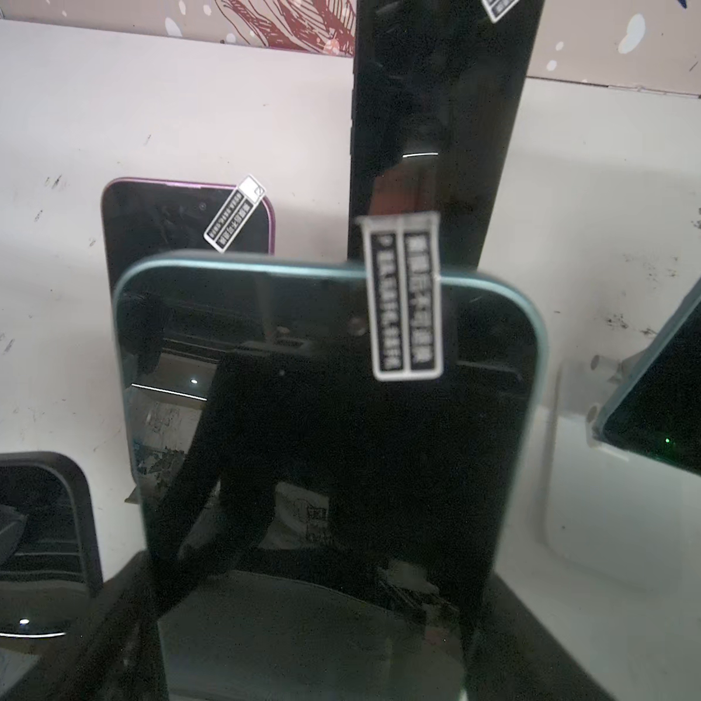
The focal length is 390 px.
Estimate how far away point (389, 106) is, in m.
0.174
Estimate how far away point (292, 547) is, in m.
0.079
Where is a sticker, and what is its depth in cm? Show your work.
Location: (401, 239)
Opposite edges: (398, 215), (410, 379)
Size in pixels = √((410 − 398)² + (379 − 215)²) = 164 px
True size ≈ 2.4 cm
Depth = focal length × true size ÷ size in pixels = 390 × 2.4 ÷ 164 = 5.7 cm
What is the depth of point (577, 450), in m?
0.230
